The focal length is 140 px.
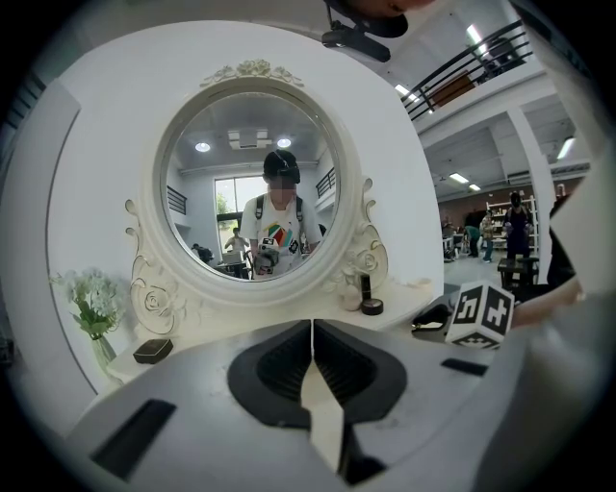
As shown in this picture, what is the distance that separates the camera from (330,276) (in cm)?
33.9

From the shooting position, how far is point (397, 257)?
0.435 meters

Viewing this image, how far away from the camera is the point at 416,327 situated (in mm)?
251

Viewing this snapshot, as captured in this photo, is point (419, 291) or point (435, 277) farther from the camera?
point (435, 277)

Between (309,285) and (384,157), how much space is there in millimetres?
510

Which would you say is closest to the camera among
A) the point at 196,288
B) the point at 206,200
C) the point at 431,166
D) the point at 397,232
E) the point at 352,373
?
the point at 352,373

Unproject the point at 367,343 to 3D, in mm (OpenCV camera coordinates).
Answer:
(31, 52, 66)

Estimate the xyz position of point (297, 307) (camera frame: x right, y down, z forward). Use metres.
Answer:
(-0.026, 0.141, 0.316)

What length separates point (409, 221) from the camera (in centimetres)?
47.9

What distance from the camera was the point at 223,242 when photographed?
303 millimetres

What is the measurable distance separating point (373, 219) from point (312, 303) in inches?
11.26

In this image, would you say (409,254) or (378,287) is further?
(409,254)

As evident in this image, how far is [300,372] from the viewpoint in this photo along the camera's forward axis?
85 millimetres

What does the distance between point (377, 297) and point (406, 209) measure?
1.153 feet

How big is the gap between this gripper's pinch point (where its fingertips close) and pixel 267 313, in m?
0.232

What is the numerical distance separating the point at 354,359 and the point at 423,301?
327mm

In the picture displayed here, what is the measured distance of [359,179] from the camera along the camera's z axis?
1.154ft

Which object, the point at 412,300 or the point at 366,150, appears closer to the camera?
the point at 412,300

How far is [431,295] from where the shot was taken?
29.0cm

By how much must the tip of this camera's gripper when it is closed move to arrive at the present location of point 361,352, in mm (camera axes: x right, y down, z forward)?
(17, -2, -51)

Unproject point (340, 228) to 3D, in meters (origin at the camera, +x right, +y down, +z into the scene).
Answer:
(0.075, -0.045, 0.342)

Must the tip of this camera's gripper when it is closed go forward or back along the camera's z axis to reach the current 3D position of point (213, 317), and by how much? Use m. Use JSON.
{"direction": "forward", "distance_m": 0.149}

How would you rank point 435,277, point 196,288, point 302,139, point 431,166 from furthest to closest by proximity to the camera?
point 431,166
point 435,277
point 302,139
point 196,288

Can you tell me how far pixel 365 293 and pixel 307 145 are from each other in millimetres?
430

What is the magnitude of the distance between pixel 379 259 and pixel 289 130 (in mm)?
462

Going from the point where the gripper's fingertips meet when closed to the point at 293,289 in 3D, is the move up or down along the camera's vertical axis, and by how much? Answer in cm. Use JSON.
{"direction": "down", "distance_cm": 3.8}

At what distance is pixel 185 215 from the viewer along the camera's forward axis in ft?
0.883
